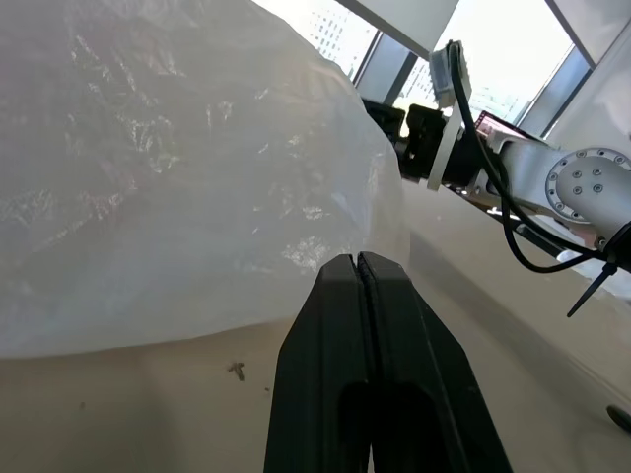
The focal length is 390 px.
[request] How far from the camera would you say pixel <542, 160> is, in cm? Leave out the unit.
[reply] 29.3
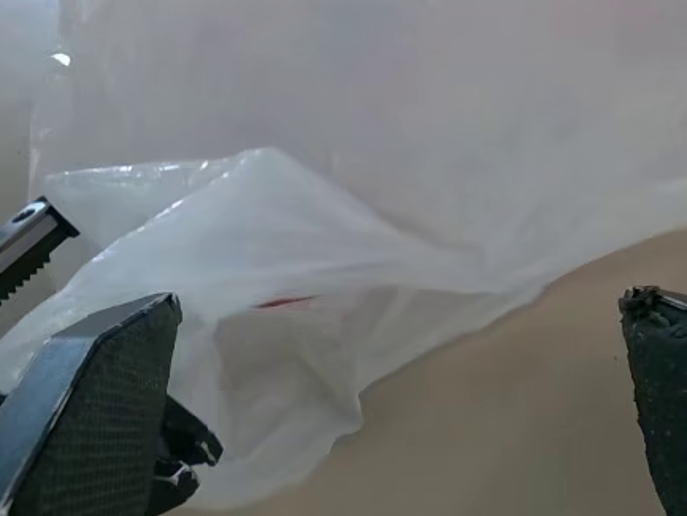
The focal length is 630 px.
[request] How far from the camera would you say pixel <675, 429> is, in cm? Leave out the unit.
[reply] 8.3
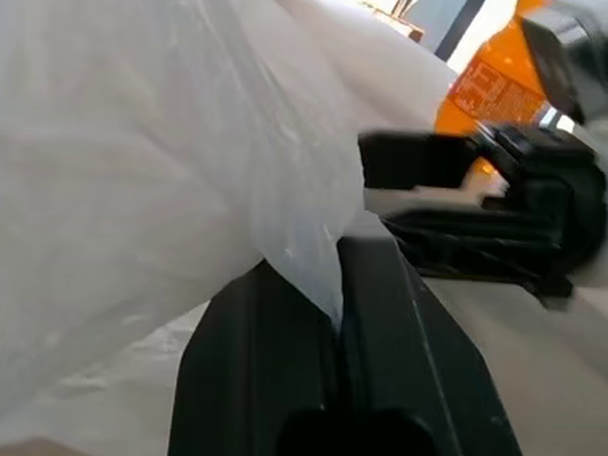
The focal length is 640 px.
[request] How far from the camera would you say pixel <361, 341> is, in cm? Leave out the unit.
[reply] 6.7
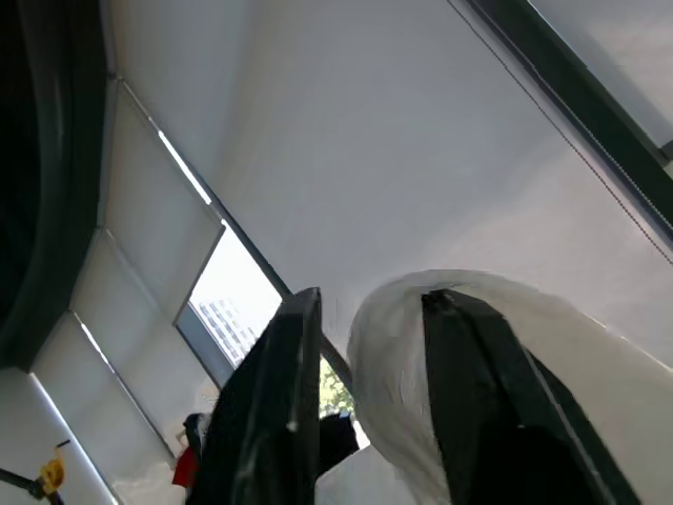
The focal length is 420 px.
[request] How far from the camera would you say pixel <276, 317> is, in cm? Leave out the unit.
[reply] 8.2
